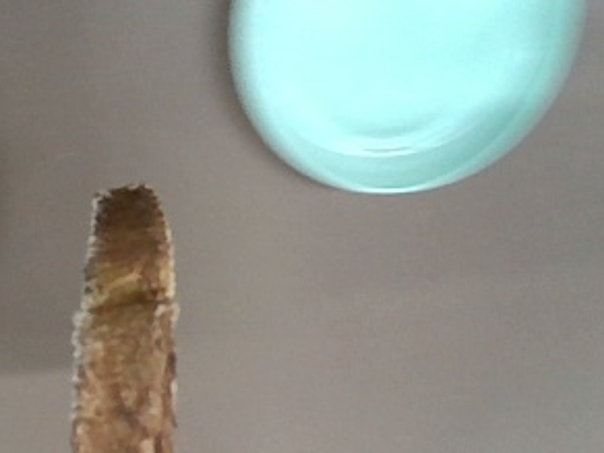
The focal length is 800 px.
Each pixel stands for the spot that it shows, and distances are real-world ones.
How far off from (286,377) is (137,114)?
21.8cm

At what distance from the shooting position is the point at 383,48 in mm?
498

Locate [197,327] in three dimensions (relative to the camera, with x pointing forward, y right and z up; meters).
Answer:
(0.541, -0.072, -0.069)

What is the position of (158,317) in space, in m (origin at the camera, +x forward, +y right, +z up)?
(0.134, -0.024, -0.015)

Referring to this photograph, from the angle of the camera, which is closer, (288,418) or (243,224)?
(243,224)

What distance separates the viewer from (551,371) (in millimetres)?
635

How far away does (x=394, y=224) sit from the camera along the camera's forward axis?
1.814ft

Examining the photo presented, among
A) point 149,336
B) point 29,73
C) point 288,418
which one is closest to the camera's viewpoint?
point 149,336

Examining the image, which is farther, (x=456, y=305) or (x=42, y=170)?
(x=456, y=305)

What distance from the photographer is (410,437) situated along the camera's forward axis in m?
0.624

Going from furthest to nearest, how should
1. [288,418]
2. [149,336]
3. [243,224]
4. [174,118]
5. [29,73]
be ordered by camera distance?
[288,418] → [243,224] → [174,118] → [29,73] → [149,336]

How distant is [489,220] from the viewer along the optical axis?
1.875 ft

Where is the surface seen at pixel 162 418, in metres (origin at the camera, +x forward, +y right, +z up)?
(0.126, -0.022, -0.031)

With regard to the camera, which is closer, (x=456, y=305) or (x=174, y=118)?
(x=174, y=118)

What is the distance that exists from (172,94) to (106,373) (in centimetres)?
37.1

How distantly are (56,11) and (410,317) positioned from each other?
12.45 inches

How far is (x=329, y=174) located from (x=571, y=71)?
0.173 m

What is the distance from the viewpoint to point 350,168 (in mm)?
511

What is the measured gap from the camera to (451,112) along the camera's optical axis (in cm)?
52.4

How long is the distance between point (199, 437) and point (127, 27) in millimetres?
293

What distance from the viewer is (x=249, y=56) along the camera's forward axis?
1.517 feet

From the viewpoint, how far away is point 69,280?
0.503m

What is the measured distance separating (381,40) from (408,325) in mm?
205
